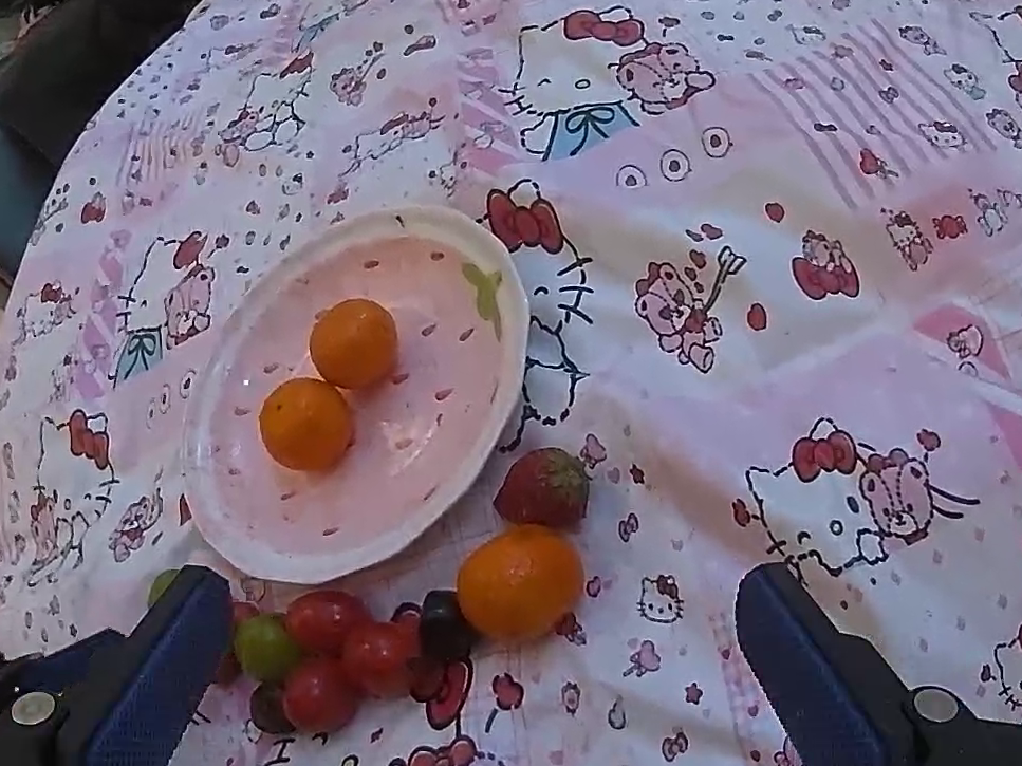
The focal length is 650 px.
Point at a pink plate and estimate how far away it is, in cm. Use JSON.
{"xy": [453, 295], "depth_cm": 32.0}
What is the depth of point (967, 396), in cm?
16.9
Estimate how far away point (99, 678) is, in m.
0.073
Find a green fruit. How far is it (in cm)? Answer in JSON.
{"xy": [265, 653], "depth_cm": 25.0}
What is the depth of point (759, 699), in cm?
17.0
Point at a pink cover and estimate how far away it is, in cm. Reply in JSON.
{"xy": [911, 181], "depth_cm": 21.1}
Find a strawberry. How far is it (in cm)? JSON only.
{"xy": [547, 486], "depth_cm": 22.6}
